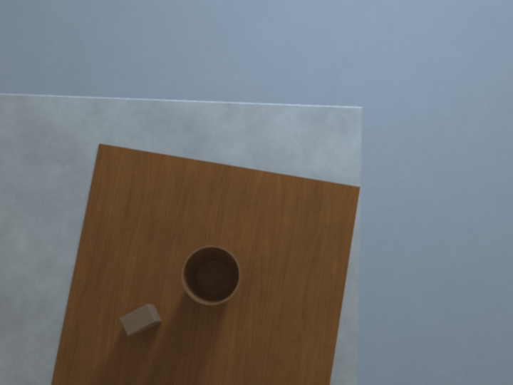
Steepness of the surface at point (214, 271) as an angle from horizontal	0°
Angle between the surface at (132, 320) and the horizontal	0°
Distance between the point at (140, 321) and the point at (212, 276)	4 inches
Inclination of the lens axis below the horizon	82°
